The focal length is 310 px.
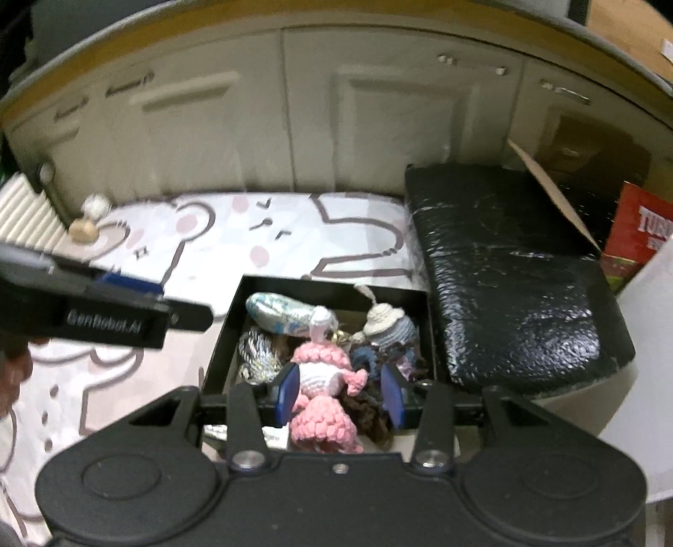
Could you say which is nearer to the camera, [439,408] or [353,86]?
[439,408]

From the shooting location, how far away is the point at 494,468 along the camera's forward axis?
5.0cm

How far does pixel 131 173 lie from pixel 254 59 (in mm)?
302

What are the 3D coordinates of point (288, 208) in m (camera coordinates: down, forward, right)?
(-0.137, 0.466, -0.081)

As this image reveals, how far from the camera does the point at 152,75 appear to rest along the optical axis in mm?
303

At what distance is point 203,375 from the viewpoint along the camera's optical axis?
31.2 centimetres

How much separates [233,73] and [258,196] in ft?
0.701

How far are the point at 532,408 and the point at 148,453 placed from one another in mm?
97

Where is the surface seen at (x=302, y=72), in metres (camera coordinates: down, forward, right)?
(-0.308, 0.345, -0.053)

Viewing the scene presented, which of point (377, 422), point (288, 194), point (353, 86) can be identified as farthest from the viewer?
point (288, 194)

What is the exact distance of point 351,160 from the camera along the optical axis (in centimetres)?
45.1

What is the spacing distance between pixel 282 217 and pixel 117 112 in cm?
34.2

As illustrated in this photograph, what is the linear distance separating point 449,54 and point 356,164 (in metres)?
0.225

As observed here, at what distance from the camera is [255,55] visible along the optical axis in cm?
31.6

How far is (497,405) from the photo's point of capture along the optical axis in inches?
2.93

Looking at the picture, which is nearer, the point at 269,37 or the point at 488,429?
the point at 488,429

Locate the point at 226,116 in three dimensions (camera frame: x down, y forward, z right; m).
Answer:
(-0.272, 0.390, -0.171)

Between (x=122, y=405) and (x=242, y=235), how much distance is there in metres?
0.288

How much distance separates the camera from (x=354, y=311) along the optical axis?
0.336m

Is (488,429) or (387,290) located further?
(387,290)

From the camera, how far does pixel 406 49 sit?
11.94 inches

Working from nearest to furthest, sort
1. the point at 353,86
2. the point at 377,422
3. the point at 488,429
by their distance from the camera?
the point at 488,429, the point at 377,422, the point at 353,86

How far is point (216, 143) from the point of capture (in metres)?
0.424
